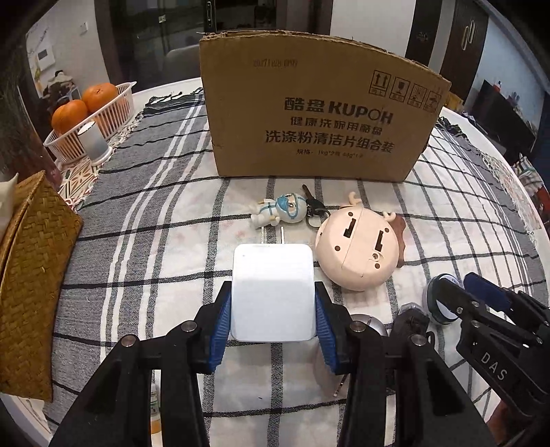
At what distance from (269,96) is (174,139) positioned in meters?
0.201

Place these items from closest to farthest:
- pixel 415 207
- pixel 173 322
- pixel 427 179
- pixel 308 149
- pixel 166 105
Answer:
pixel 173 322
pixel 308 149
pixel 415 207
pixel 427 179
pixel 166 105

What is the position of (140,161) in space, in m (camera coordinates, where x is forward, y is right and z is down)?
(0.249, -0.191, -0.104)

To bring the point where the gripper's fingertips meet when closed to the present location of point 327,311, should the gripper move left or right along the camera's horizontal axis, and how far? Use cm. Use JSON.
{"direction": "right", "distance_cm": 2.5}

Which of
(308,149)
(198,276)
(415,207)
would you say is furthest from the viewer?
(415,207)

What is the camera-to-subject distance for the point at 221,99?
0.140 metres

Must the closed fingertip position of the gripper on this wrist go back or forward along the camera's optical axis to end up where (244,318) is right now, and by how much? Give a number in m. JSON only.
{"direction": "back", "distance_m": 0.032}

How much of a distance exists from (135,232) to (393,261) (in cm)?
24.0

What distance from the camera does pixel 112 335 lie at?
0.426ft

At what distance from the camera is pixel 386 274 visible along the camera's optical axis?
0.455 feet

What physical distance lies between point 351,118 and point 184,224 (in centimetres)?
18.3

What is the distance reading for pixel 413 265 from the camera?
0.565 ft

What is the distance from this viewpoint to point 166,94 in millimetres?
408

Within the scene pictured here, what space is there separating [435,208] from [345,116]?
0.174 m

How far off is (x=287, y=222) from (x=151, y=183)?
6.80 inches

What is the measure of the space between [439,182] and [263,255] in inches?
12.00

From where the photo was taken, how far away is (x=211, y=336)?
72mm

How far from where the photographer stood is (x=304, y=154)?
194 millimetres

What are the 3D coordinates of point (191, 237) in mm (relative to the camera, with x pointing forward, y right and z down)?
(186, -75, 3)

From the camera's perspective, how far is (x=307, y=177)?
228mm

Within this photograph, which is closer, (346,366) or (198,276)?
(346,366)

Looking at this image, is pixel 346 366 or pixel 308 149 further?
pixel 308 149

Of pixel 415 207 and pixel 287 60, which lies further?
pixel 415 207

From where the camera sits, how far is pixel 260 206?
0.188 meters

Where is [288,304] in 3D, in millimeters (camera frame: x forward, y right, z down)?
(101, 8, 35)

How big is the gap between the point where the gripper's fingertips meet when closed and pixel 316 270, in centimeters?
5.5

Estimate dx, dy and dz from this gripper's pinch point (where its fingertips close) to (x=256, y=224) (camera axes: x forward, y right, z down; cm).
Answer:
(5.3, -1.3, -4.3)
